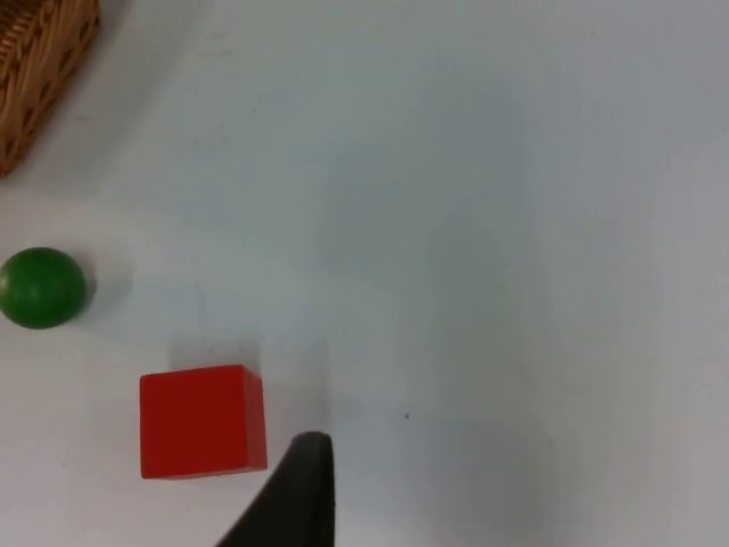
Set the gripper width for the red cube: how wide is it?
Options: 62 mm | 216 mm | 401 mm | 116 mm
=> 62 mm
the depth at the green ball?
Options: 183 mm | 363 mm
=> 363 mm
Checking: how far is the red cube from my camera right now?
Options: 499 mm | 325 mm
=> 325 mm
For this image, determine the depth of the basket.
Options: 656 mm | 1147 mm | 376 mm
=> 376 mm
